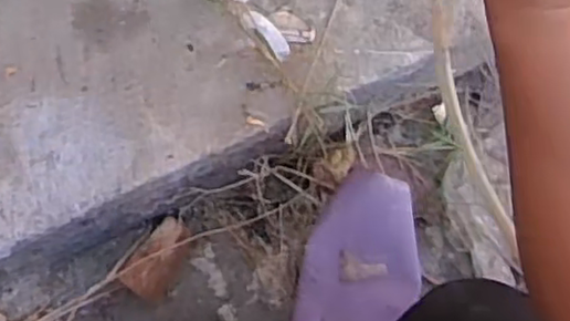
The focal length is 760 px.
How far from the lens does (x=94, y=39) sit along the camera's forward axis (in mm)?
892

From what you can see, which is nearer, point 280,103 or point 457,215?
point 280,103

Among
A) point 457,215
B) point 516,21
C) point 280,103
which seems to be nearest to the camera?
point 516,21

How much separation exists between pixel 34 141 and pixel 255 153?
0.263 m

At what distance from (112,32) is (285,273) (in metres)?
0.359

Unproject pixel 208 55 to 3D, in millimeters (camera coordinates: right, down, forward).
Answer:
(-90, -122, 887)

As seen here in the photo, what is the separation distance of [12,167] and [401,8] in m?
0.492

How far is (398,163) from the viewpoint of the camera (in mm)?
977

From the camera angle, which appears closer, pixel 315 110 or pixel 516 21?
pixel 516 21

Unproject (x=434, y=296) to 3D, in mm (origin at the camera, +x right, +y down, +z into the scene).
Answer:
(130, 118, 677)

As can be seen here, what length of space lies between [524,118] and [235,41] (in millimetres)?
507

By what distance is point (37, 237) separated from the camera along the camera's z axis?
0.810 metres

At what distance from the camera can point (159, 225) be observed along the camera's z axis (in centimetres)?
93.0

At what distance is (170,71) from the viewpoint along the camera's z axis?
87.8 cm

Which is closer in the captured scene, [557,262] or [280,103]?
[557,262]

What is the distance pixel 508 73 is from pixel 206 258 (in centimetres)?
58.4

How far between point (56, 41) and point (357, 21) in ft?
1.178

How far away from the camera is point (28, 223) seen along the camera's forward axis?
806 millimetres

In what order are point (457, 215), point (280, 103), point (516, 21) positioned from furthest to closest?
point (457, 215), point (280, 103), point (516, 21)

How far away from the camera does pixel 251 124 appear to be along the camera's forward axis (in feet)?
2.821

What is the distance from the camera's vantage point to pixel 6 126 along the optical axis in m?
0.844

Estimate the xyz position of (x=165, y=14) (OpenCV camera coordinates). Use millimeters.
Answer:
(-144, -175, 906)

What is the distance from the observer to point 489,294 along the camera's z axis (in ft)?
2.095
